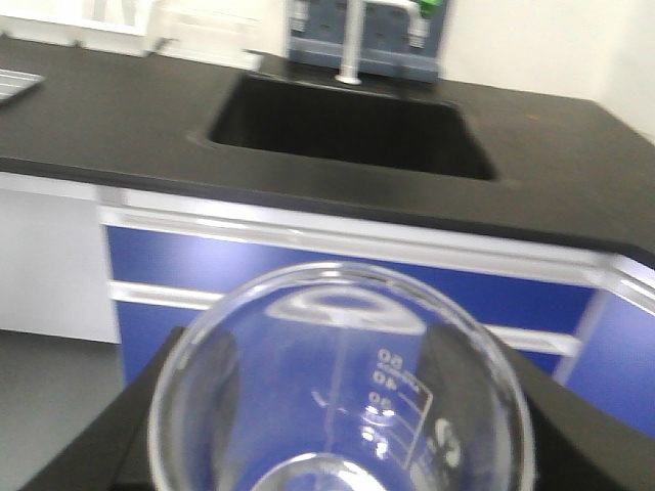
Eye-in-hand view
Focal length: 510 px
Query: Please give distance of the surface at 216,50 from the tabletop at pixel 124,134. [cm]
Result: 49.0cm.
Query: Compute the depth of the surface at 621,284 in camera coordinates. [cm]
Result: 77.6cm.
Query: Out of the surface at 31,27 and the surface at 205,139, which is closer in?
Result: The surface at 205,139.
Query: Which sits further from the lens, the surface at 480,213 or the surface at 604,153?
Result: The surface at 604,153.
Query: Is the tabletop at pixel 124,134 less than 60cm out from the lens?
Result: No.
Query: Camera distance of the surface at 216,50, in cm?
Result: 121.9cm.
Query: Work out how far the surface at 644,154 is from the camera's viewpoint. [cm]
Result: 103.8cm.
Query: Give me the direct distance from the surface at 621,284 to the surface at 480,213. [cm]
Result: 24.3cm.
